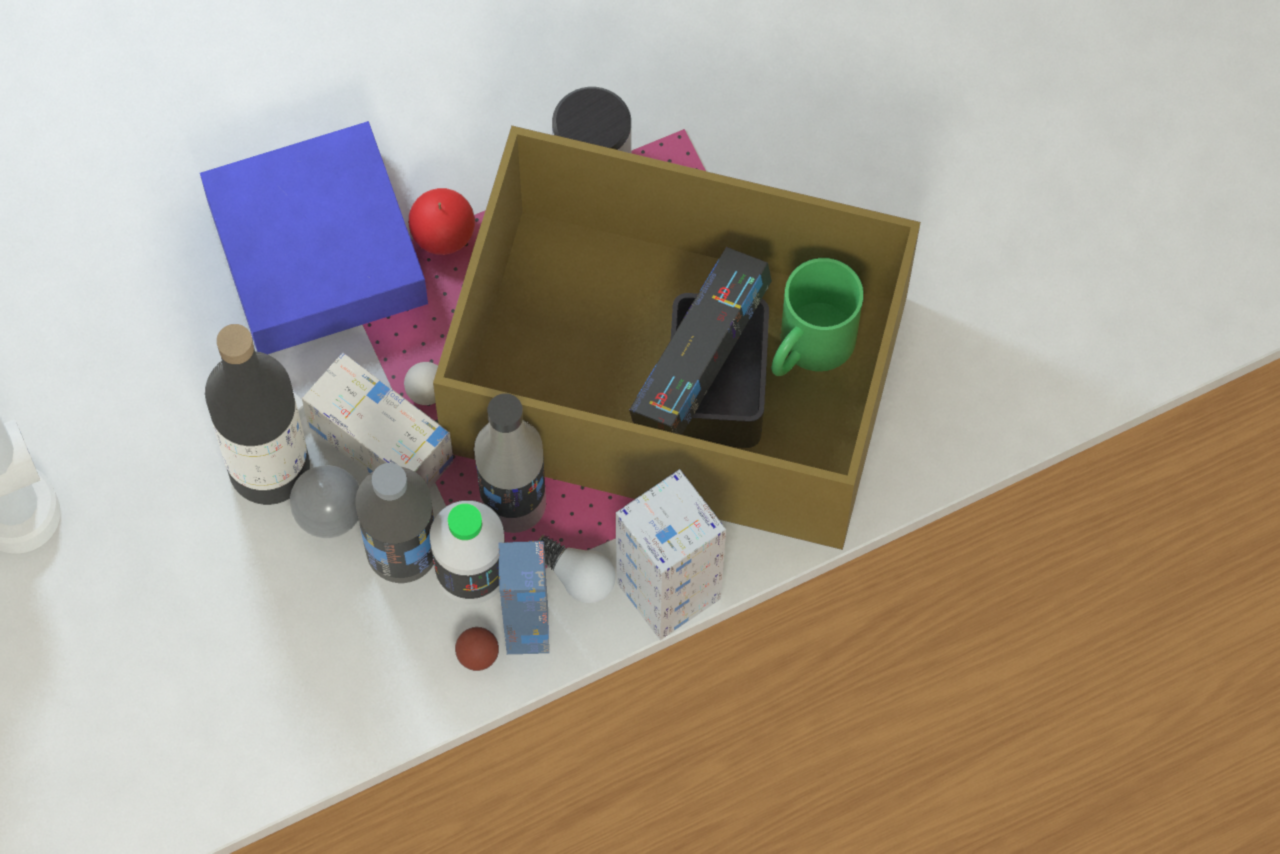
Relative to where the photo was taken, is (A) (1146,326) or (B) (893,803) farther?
(B) (893,803)

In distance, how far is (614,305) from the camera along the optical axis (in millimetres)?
3250

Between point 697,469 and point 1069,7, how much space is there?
652 mm

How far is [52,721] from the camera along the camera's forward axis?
122.32 inches

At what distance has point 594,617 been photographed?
10.314ft

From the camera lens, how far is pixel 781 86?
334.0cm

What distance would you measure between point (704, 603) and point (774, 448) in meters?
0.170

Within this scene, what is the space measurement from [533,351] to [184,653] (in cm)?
42.9

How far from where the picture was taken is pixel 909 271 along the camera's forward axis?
3.121m

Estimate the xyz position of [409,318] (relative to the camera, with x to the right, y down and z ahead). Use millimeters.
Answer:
(-216, -102, 3248)

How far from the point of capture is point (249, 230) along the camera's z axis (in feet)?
10.553

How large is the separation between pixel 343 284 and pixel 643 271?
0.285 metres

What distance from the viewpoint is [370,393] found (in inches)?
123.57

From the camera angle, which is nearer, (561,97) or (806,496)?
(806,496)

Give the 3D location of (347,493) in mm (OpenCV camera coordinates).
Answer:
(-264, 60, 3123)

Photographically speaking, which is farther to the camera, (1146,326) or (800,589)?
(800,589)

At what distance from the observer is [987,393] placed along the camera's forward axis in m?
3.224
